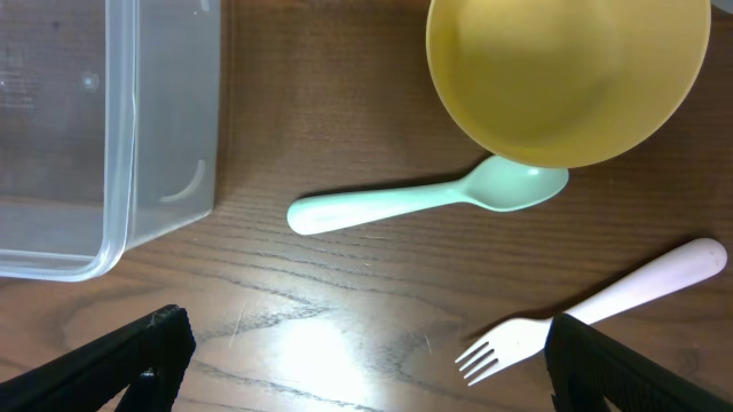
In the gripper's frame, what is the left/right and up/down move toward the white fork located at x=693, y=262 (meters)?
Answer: right by 0.183 and down by 0.043
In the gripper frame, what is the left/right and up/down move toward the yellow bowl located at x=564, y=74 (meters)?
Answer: right by 0.110 and up by 0.052
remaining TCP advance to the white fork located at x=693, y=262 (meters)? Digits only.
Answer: 0.102
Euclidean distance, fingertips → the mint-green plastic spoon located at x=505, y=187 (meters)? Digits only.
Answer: 0.146
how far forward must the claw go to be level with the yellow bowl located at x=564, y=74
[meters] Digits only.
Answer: 0.145
